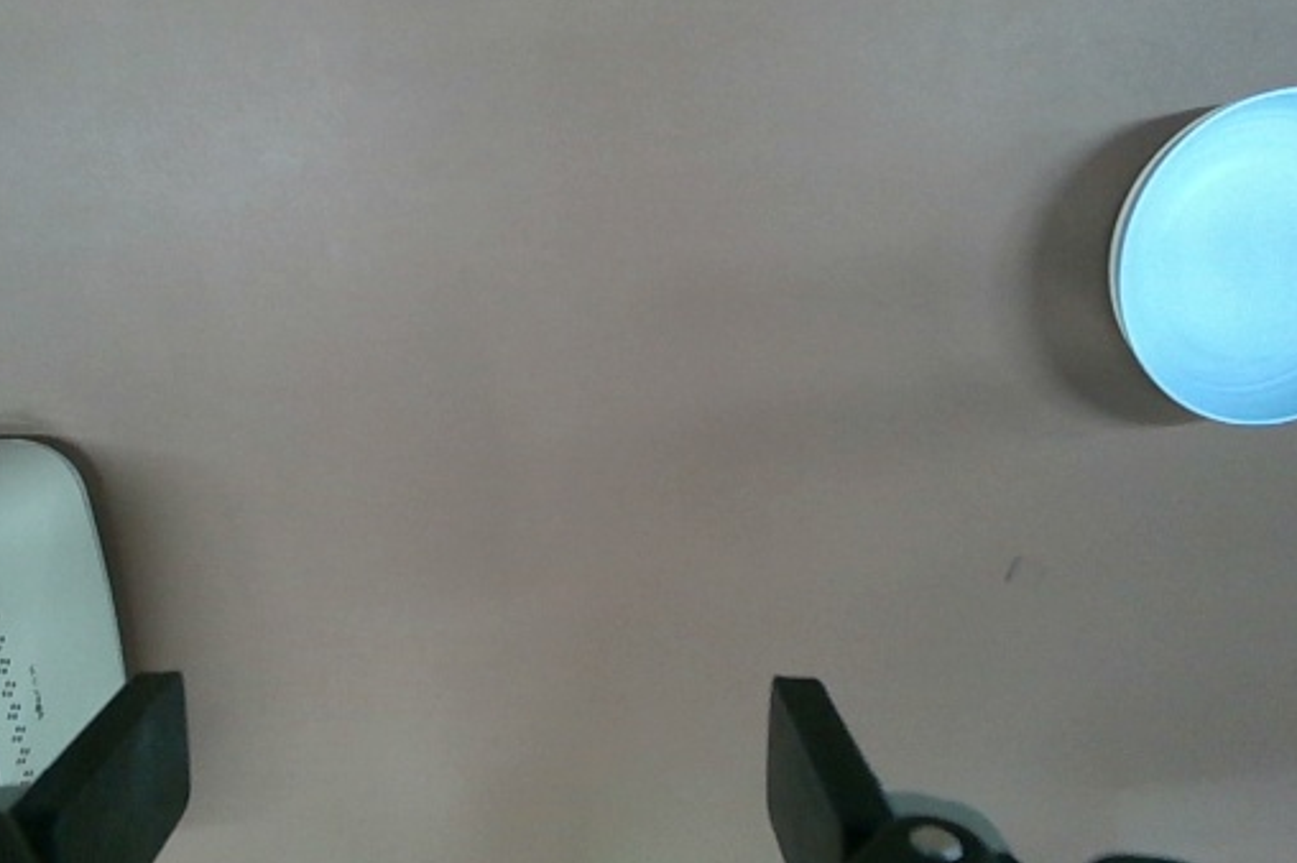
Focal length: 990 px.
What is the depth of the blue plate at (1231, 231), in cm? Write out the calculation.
True span ≈ 19.3 cm
Edge pixels: (1229, 105), (1229, 422)
Span in the image = 422 - 105 = 317 px
Distance from the camera = focal length × true span / span in the image = 990 × 19.3 / 317 = 60.3 cm
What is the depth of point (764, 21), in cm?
60.1
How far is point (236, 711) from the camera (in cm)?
67.9
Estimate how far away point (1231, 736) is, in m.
0.679
